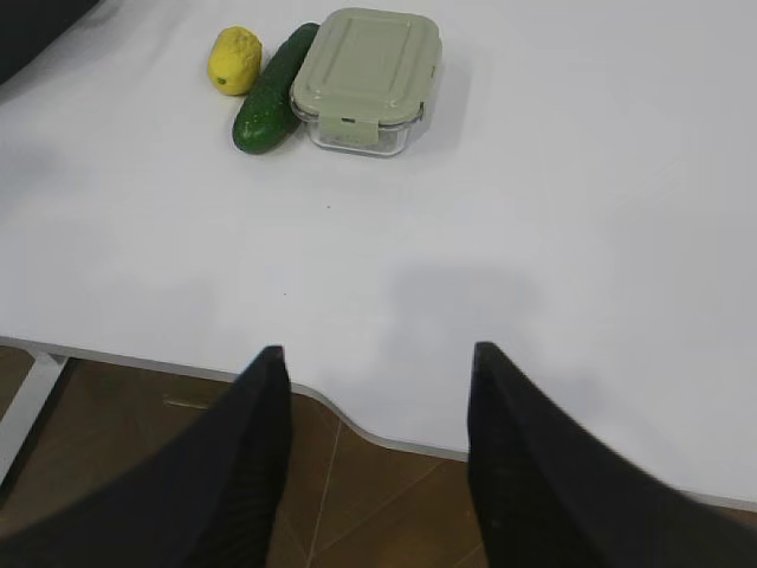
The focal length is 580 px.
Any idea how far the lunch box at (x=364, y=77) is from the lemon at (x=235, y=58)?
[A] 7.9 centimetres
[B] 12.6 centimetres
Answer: [B]
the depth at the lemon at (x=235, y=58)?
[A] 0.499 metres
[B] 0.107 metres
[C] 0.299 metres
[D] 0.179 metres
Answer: [A]
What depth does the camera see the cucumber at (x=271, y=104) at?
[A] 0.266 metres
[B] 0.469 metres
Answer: [B]
